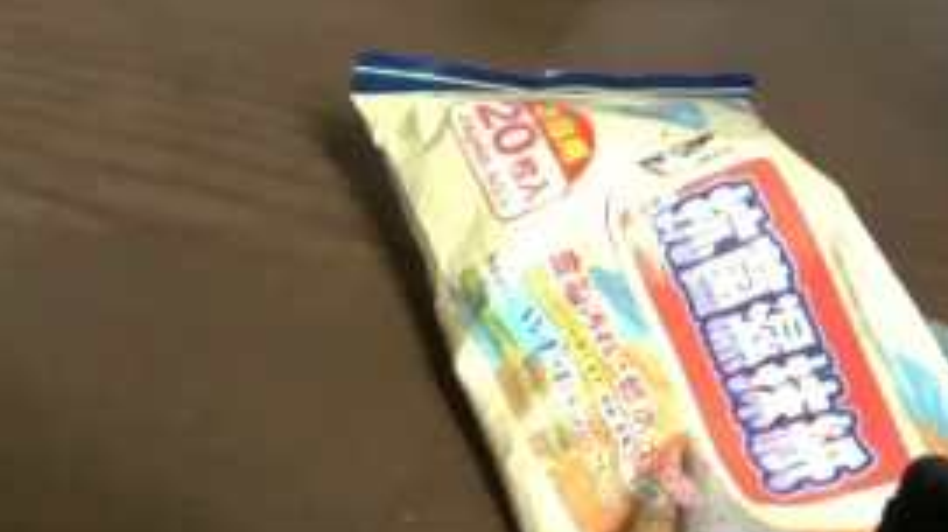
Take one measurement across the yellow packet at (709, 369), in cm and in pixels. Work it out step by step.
Physical size ≈ 10.6 cm
Endpoints: (493, 456), (903, 293)
Apparent size = √((903 - 493)² + (456 - 293)²) = 441 px
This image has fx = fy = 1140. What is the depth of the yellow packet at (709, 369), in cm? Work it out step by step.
Depth = focal length × physical size / apparent size = 1140 × 10.6 / 441 = 27.4 cm
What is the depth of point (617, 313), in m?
0.28
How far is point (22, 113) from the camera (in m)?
0.33
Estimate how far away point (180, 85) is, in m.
0.36
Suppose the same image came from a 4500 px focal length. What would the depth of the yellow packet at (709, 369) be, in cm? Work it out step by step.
Depth = focal length × physical size / apparent size = 4500 × 10.6 / 441 = 108.2 cm
